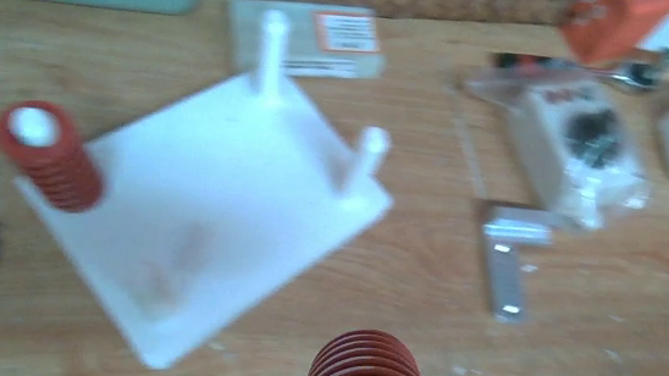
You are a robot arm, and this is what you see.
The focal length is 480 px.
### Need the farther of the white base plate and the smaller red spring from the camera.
Comparing how far the white base plate and the smaller red spring are from the camera, the farther is the white base plate.

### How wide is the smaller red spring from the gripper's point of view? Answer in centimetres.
The smaller red spring measures 2.8 cm across.

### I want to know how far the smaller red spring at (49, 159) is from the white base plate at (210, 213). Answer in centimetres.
The vector from the smaller red spring to the white base plate has a length of 7.9 cm.

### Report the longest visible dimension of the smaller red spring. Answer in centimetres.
The longest visible dimension of the smaller red spring is 5.8 cm.

